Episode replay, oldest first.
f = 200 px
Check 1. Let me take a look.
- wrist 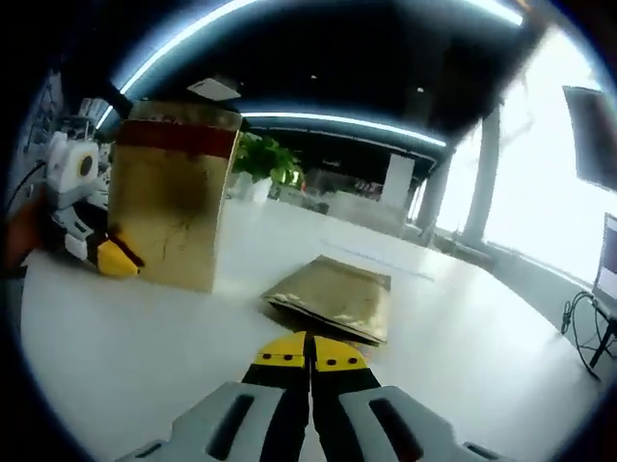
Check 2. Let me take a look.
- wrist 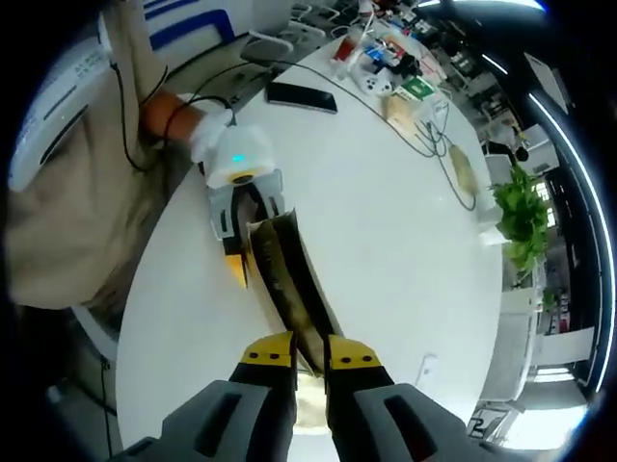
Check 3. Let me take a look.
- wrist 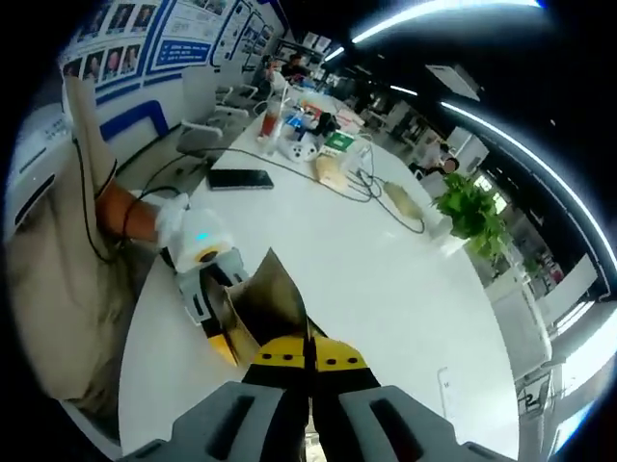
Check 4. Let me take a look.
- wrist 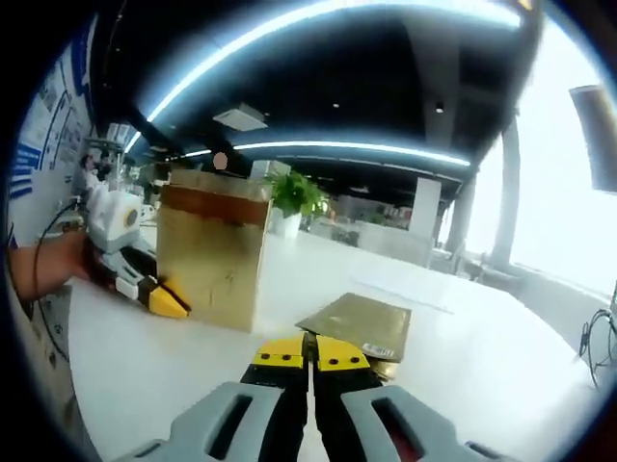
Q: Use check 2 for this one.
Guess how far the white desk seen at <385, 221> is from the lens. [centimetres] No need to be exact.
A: 39
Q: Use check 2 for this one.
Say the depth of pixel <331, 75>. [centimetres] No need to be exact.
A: 46
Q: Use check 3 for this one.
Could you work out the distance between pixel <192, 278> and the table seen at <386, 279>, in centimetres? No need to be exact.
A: 41
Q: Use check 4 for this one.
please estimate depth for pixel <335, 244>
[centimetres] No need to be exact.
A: 115
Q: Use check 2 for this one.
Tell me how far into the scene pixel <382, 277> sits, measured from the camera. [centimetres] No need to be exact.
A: 36
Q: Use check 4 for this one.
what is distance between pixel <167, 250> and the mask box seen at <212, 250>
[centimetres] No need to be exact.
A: 6
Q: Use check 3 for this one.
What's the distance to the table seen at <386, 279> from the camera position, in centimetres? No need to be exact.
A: 46
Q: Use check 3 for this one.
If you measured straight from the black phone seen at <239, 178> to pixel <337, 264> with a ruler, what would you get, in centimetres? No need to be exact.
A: 30
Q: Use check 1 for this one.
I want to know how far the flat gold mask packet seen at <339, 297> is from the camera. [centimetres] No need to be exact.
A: 20
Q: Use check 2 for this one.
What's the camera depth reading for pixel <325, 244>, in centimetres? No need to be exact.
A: 32
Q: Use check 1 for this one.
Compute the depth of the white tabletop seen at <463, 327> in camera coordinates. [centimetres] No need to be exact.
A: 21
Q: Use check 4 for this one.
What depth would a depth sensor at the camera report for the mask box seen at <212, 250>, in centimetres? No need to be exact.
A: 19
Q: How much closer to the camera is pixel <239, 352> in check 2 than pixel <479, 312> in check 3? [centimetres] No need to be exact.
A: 35
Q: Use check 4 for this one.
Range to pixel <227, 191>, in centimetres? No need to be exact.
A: 18
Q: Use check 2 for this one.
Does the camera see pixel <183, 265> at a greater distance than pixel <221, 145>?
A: Yes.
